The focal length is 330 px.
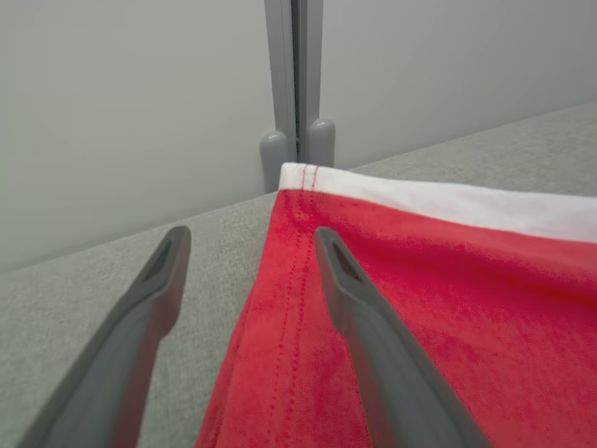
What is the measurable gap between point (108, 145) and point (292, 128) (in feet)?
0.774

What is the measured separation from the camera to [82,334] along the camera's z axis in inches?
5.17

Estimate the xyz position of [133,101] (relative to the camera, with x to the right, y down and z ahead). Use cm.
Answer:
(-18.5, -13.9, 34.3)

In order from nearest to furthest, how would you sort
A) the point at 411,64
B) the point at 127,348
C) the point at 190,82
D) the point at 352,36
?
the point at 127,348, the point at 190,82, the point at 352,36, the point at 411,64

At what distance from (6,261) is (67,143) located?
9.40 inches

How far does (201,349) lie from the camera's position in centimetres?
12.6

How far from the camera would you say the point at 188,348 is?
0.127 m

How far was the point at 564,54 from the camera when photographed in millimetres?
505

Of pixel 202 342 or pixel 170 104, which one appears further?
pixel 170 104

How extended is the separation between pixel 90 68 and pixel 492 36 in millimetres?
504

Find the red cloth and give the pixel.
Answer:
[468,331]

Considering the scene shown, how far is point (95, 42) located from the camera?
292mm

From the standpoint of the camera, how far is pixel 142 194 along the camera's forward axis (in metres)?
0.430

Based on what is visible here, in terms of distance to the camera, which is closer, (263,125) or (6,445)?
(6,445)

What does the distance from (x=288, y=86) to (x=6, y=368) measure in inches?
14.89

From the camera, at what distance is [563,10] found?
1.484ft

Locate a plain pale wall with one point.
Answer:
(4, 118)

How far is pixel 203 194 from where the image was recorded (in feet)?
1.533

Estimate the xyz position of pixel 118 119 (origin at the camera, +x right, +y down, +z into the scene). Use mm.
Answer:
(-207, -121, 350)
